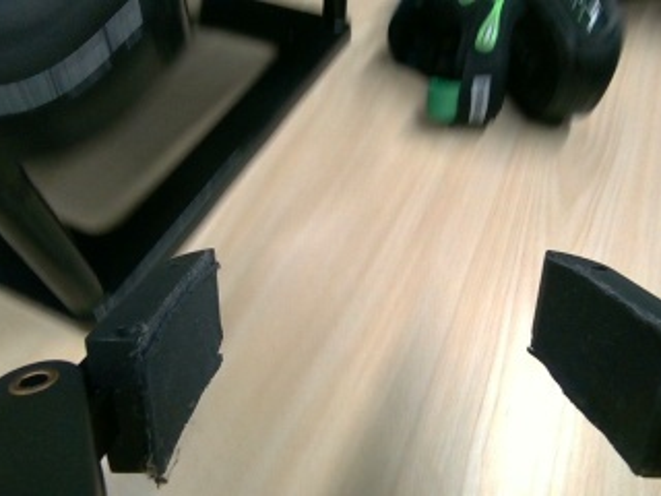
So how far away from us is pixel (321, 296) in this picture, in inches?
about 8 in

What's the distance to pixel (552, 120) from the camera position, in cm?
about 28 cm

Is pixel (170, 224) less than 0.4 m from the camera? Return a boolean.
true

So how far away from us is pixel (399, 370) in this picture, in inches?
about 7 in

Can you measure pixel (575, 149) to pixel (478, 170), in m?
about 0.07 m

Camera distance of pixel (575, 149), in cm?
about 26 cm

